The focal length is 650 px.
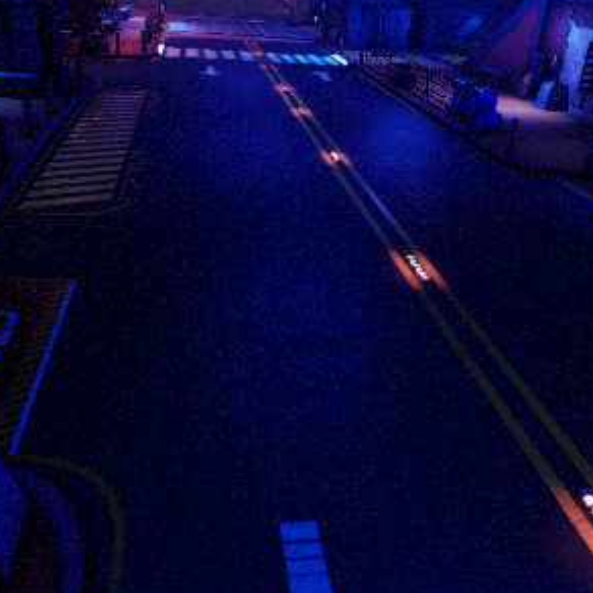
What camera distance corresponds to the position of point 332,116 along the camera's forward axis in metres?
23.5

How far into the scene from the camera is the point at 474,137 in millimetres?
21201

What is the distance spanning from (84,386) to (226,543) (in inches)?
118

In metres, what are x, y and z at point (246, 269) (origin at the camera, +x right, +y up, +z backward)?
(-0.87, 0.48, -11.25)

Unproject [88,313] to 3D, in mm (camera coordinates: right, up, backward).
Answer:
(-3040, -245, -9477)

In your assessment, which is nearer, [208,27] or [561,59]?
[561,59]

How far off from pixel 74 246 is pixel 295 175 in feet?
21.9

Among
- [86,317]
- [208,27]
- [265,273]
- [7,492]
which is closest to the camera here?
[7,492]

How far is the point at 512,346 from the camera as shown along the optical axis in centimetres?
950

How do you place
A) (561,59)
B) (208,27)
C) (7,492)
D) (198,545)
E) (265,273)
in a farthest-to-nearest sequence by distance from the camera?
(208,27) → (561,59) → (265,273) → (198,545) → (7,492)

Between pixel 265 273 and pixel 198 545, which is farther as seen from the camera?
pixel 265 273

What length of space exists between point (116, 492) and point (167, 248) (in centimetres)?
612

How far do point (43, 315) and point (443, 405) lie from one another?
5705mm

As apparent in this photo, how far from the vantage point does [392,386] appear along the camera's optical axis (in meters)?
8.34

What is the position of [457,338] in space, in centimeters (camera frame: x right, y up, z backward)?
(238, -61, -960)

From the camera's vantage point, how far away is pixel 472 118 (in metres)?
22.1

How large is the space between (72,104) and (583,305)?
17.3 metres

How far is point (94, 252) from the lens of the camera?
11407mm

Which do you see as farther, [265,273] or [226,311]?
[265,273]

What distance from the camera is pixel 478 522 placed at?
636cm

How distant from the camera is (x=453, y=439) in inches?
295

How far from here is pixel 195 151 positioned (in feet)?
58.9

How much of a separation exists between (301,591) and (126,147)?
1473 cm
